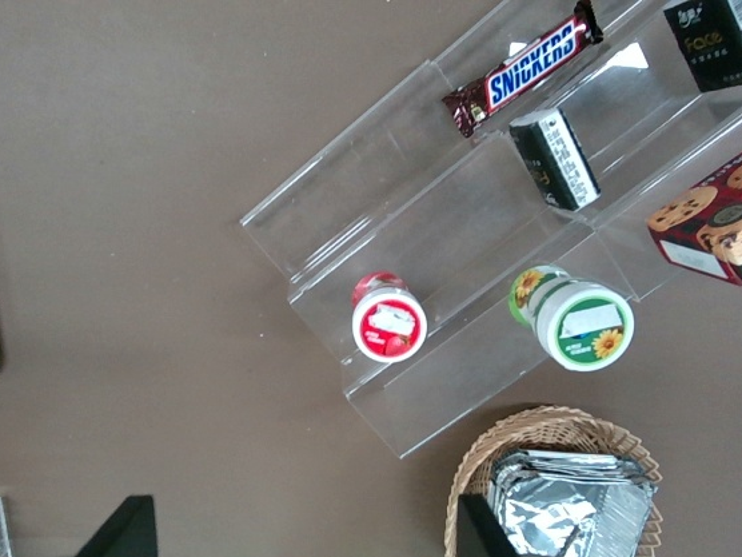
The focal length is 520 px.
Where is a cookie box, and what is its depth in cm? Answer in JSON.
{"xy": [706, 233], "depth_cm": 32.0}
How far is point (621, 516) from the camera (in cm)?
54.5
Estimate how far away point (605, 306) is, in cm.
31.4
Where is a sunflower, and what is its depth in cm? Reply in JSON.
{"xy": [606, 343], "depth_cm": 32.0}
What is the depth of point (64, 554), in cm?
63.9
